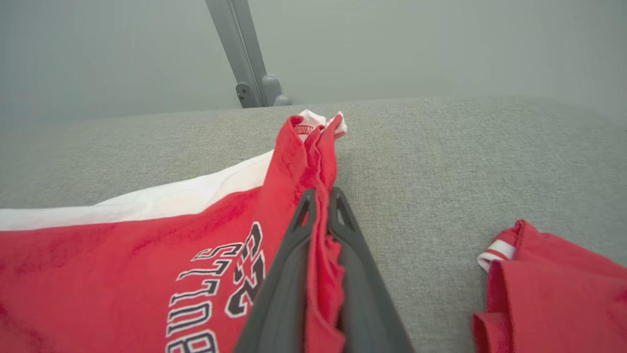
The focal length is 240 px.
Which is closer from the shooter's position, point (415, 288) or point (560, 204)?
point (415, 288)

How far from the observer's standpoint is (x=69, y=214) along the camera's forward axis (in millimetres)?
176

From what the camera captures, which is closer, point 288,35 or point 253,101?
point 288,35

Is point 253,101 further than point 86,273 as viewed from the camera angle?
Yes

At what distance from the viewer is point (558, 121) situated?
0.227 m

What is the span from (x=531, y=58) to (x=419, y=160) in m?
0.482

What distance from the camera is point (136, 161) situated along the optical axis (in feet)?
0.743

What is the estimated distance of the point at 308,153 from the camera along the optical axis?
4.92 inches

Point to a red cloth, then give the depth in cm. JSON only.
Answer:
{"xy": [554, 289], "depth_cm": 10.7}

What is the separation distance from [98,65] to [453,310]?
2.484 ft

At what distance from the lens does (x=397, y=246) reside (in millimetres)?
154

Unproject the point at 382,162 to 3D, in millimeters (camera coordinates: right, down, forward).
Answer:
(58, -12, 200)

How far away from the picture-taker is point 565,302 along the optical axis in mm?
103

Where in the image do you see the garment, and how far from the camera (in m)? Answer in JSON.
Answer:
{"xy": [147, 254], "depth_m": 0.153}

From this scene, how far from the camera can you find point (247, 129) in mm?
247

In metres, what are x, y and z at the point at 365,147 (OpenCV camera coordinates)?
(0.046, -0.025, 0.213)

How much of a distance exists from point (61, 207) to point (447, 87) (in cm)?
64.5

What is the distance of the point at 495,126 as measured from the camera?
222 mm

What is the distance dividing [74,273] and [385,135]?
253 mm
